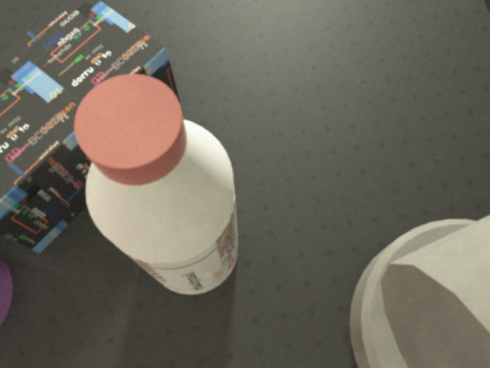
Roughly how far is the bottle located at <160, 189> from the point at <299, 339> in the actual scene (inches)? No need to be exact. Say it as you would aloud. -> six inches
the depth at the point at <418, 332> (inches)? No need to be exact. Say it as you would aloud. -> seven inches
How far off is the bottle located at <160, 189> from whoever took this picture (inches)? No need to be exact. Say it as you would aloud. -> five inches
Now determine: the point at <354, 279> or the point at <375, 295>, which is farther from the camera? -> the point at <354, 279>
